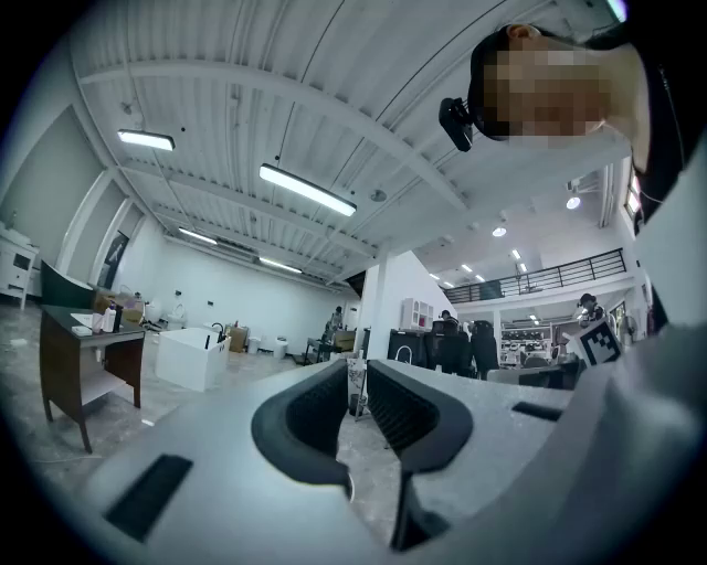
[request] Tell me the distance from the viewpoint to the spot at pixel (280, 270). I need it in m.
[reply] It's about 4.704 meters away.
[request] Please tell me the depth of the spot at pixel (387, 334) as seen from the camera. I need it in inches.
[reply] It's 95.4 inches away.
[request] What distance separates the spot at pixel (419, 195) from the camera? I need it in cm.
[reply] Somewhere near 182.2 centimeters.
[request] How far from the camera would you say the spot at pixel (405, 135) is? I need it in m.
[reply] 1.180 meters from the camera.
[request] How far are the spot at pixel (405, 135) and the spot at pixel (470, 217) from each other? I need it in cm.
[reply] approx 113.5 centimeters
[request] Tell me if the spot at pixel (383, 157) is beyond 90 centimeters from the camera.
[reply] yep
